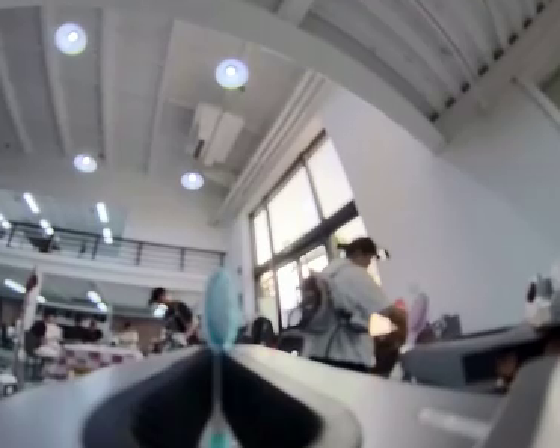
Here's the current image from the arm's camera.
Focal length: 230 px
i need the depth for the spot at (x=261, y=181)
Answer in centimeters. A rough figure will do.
547cm
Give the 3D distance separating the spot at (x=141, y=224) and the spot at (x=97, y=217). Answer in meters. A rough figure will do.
1.28m
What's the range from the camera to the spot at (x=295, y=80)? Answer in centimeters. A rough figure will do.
462cm
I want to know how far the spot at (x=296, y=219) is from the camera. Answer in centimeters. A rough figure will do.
475cm
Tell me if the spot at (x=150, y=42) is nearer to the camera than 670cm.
yep
